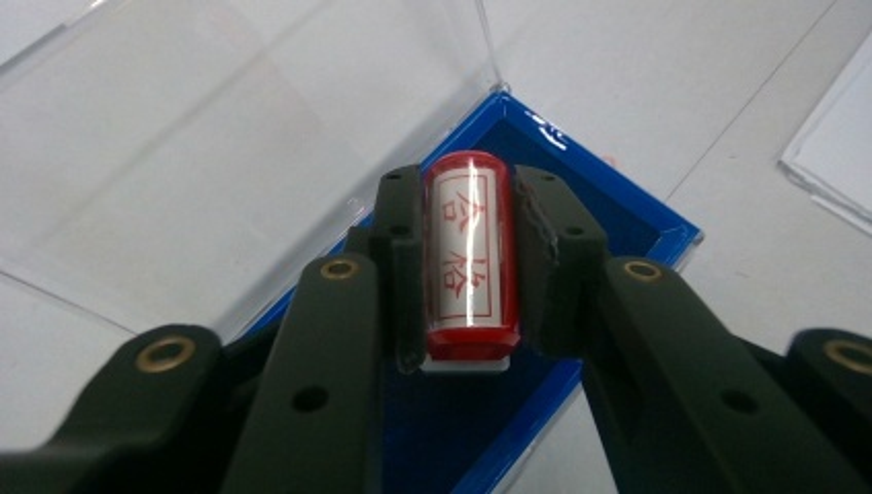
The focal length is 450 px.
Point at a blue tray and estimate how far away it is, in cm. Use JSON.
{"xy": [463, 422], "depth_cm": 12.5}
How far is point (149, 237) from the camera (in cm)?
16.6
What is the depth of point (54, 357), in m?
0.153
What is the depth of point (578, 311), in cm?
8.6
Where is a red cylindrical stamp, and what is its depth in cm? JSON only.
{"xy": [467, 180], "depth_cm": 10.5}
